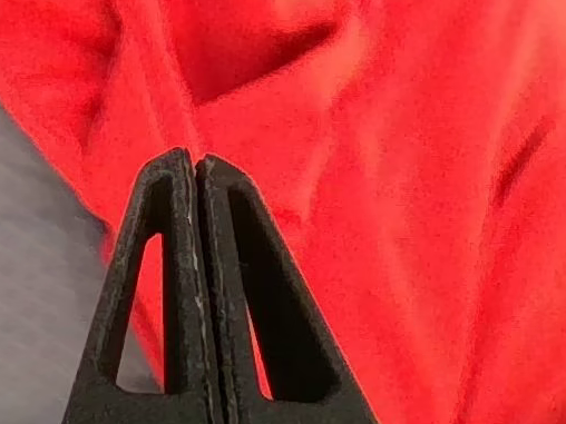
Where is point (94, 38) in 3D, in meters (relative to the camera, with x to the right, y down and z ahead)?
(-0.056, -0.051, 0.208)

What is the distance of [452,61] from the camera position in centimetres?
24.3

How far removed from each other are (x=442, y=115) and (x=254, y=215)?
14.4 centimetres

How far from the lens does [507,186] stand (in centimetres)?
26.6

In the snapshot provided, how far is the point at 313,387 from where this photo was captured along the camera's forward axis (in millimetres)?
91

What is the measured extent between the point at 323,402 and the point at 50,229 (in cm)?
15.4

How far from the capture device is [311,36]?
0.735 feet

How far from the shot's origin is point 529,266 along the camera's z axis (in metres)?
0.265

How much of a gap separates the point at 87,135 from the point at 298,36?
0.069m

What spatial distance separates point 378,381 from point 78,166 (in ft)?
0.366

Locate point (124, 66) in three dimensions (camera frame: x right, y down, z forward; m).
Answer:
(-0.045, -0.041, 0.199)

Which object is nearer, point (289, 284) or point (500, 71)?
point (289, 284)

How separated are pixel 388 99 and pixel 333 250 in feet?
0.167

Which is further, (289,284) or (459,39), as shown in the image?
(459,39)

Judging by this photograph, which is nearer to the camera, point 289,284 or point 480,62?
point 289,284

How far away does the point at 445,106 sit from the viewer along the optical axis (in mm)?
241

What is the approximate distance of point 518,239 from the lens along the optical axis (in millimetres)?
265

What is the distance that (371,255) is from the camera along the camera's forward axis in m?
0.227

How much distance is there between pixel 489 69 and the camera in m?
0.246

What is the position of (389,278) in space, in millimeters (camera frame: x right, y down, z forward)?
(30, 20, 228)

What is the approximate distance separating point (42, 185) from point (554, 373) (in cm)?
17.9
